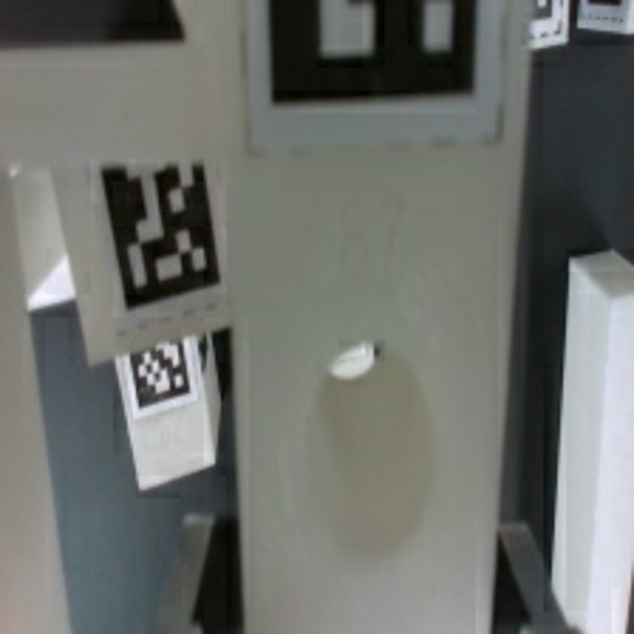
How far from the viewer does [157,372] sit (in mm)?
168

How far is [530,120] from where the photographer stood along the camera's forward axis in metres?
0.194

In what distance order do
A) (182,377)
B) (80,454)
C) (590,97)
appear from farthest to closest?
(80,454)
(590,97)
(182,377)

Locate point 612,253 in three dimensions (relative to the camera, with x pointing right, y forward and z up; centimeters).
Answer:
(13.3, 20.5, 1.5)

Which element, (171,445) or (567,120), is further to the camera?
(567,120)

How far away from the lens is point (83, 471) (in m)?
0.217

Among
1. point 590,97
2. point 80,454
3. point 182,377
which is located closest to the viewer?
point 182,377

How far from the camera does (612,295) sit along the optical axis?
0.182 meters

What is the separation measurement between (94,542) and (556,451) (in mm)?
235

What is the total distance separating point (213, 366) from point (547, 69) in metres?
0.161

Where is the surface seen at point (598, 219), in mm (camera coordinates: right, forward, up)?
(127, 205, 24)

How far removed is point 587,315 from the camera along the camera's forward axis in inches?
7.82

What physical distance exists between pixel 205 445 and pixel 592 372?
16.7cm

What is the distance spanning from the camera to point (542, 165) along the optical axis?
199 millimetres

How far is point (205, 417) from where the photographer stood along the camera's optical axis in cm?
17.4

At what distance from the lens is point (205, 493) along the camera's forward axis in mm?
222

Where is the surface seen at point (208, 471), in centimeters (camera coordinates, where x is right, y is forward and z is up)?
(-5.6, 22.0, -4.4)

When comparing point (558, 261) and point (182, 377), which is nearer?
point (182, 377)

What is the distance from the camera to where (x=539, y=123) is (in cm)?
19.5

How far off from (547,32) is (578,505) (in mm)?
130

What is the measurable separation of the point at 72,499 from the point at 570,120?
0.825 ft

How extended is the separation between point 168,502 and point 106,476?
0.098 ft
